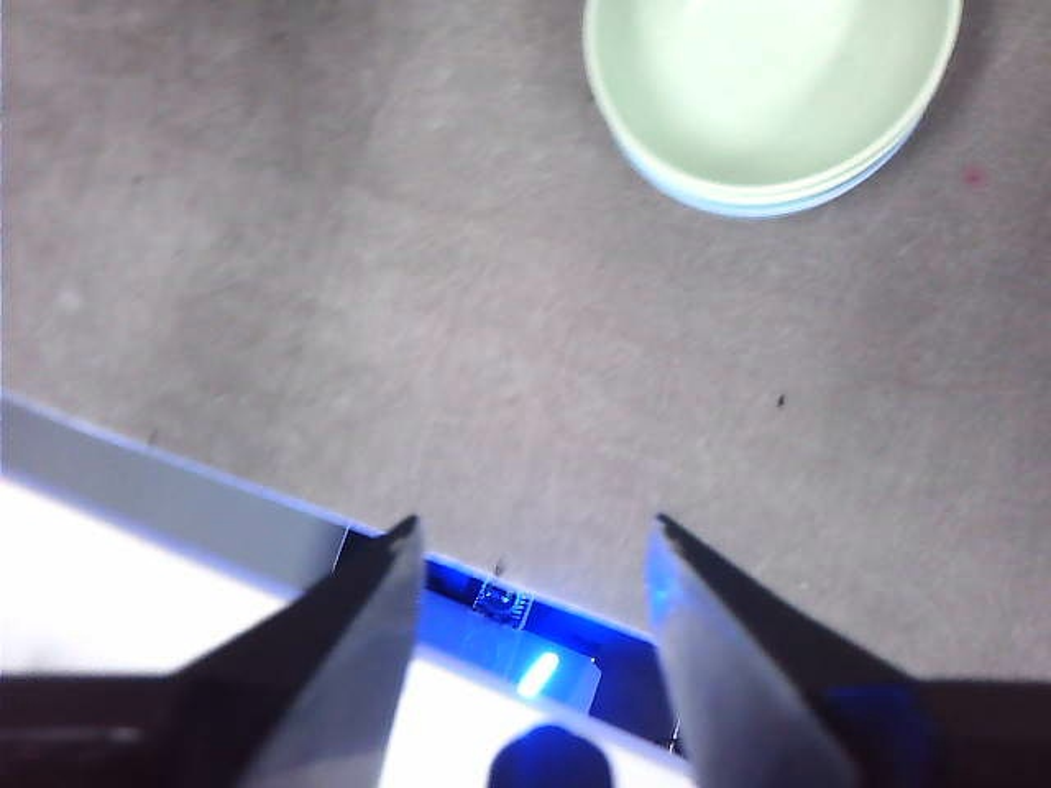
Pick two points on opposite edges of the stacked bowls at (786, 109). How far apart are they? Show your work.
True span ~ 12.2 cm
Endpoints: (598, 109), (927, 109)
Apparent span = 927 - 598 = 329 px
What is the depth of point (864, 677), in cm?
8.0
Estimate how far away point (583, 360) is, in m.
0.374
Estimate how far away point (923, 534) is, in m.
0.331
